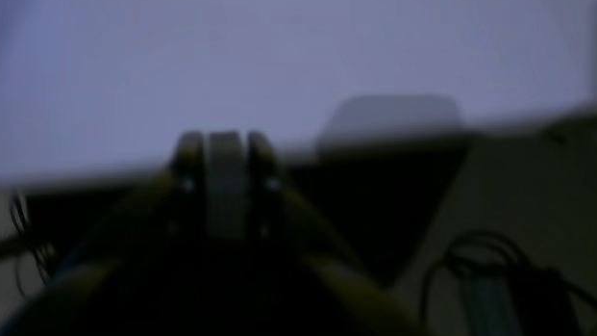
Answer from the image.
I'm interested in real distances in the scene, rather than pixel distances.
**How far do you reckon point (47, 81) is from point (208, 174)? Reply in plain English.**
As the crow flies, point (47, 81) to point (208, 174) is 135 mm.

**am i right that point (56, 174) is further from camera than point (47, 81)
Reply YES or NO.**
NO

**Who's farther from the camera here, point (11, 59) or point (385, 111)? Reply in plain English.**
As for point (11, 59) and point (385, 111), the farther away is point (11, 59).

